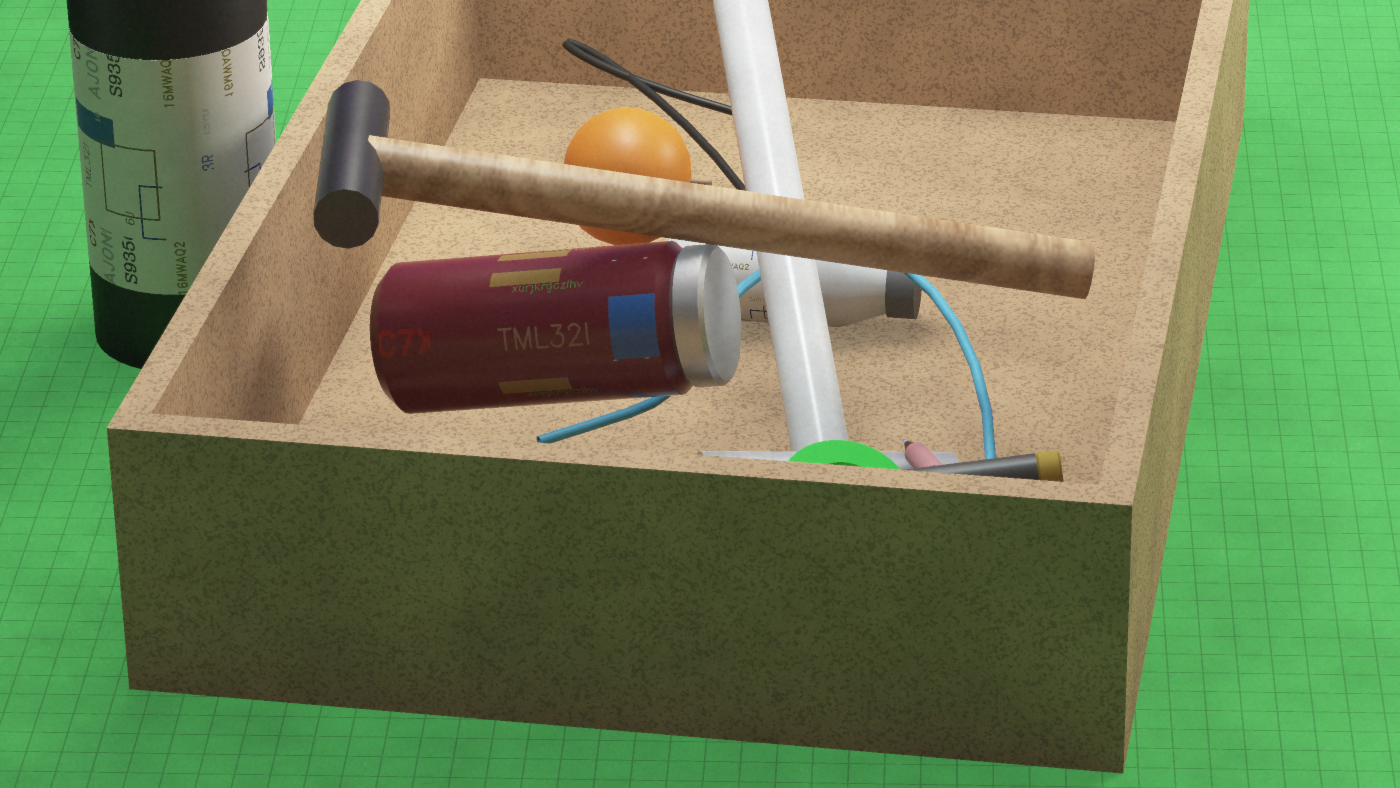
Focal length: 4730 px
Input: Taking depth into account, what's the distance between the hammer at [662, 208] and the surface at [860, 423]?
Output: Roughly 0.5 feet in a straight line.
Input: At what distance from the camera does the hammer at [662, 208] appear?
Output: 6.5 feet, roughly.
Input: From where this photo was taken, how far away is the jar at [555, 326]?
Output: It's about 6.5 feet away.
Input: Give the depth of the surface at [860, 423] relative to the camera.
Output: 6.8 feet, roughly.
